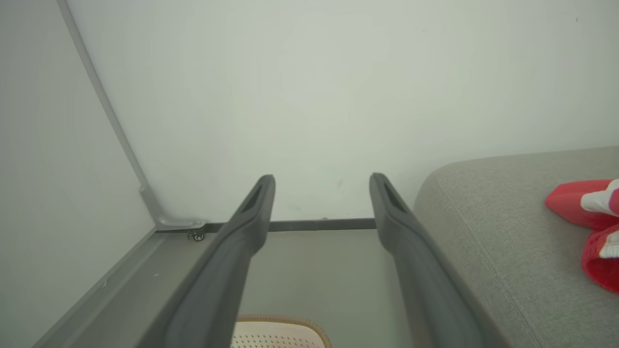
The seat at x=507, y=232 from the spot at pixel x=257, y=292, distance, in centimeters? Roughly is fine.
Best guess: 66cm.
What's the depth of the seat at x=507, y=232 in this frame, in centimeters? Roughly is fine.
32cm, roughly.
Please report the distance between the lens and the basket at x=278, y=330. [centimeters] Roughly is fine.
The depth is 50cm.
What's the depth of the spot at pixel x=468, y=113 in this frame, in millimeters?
652mm.
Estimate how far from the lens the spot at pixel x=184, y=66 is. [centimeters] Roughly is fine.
Roughly 74cm.
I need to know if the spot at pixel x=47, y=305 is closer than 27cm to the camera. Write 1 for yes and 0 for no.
0
